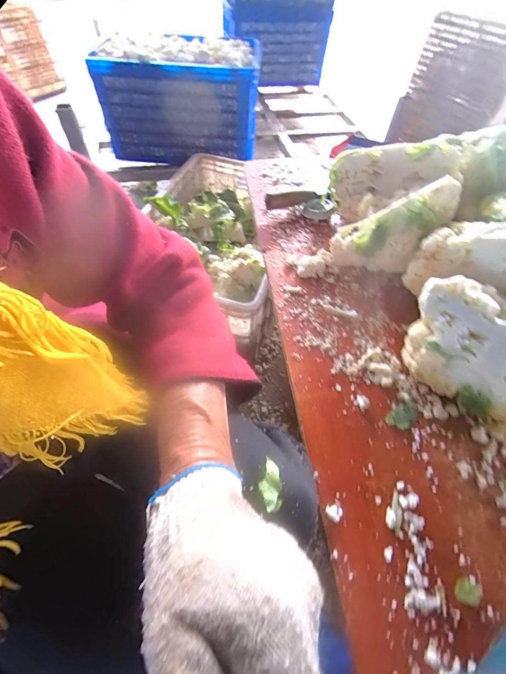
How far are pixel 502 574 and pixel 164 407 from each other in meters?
0.323

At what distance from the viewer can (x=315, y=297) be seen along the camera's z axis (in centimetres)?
43.7

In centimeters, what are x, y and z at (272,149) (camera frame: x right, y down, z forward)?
(8.5, -83.5, 136.2)

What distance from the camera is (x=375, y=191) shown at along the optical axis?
0.499 metres

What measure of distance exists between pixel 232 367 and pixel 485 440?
28.4cm

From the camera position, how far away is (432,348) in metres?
0.312

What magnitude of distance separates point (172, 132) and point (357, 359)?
103.2cm

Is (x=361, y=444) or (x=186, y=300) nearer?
(x=186, y=300)

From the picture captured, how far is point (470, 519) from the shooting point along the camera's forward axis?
0.948 feet

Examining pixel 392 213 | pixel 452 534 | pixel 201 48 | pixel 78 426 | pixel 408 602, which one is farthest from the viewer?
pixel 201 48

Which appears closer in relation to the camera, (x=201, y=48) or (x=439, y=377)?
(x=439, y=377)

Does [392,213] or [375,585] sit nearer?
[375,585]

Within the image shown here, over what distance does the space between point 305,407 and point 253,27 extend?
185.4cm

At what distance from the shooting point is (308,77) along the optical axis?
170.6cm

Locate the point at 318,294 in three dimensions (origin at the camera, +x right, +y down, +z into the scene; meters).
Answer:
(0.094, -0.061, 0.442)

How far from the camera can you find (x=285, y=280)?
0.456 m

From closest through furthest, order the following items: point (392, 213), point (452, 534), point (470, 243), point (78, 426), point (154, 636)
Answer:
point (154, 636) < point (78, 426) < point (452, 534) < point (470, 243) < point (392, 213)

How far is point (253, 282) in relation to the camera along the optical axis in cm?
70.8

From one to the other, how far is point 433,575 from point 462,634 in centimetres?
3.9

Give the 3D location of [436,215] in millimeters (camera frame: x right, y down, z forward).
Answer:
(242, -160, 404)

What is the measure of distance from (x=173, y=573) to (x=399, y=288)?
454 mm

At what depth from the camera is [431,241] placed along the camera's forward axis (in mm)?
372

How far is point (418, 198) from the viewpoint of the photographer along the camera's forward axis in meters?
0.397
